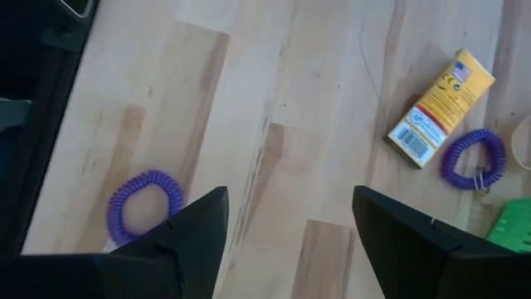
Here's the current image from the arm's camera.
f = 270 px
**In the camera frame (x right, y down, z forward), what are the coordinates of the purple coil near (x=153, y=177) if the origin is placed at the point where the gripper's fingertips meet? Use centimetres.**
[-9.0, 0.0, 7.3]

